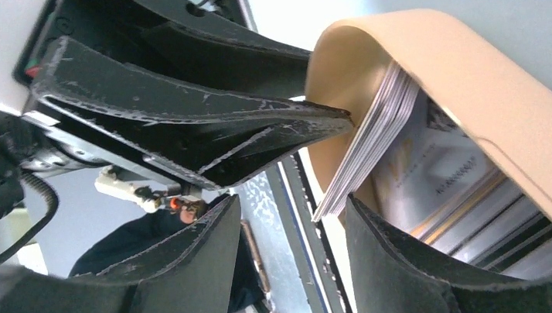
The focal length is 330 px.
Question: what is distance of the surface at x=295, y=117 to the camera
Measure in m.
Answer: ~0.150 meters

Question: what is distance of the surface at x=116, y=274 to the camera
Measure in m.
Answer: ~0.066 meters

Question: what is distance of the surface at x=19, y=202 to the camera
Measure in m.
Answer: ~0.180 meters

